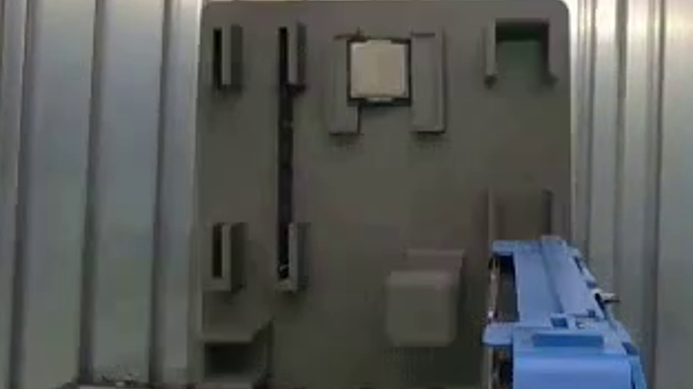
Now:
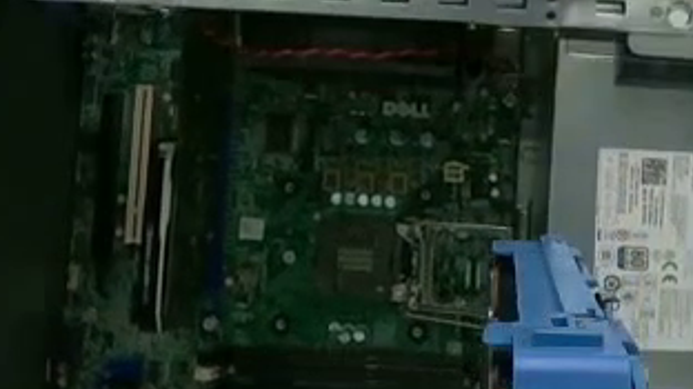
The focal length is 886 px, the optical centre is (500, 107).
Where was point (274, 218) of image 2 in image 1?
out of view
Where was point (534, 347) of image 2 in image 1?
on the gripper
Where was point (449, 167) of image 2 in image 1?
out of view
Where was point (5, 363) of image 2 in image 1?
out of view
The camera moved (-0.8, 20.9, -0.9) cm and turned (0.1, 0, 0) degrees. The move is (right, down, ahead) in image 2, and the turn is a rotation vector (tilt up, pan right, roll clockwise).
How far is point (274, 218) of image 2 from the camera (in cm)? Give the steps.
Match in image 1: out of view, so can't triangulate
Depth: about 48.3 cm
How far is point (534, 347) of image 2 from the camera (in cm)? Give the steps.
Match in image 1: it moves with the camera, so can't triangulate
Depth: about 14.1 cm
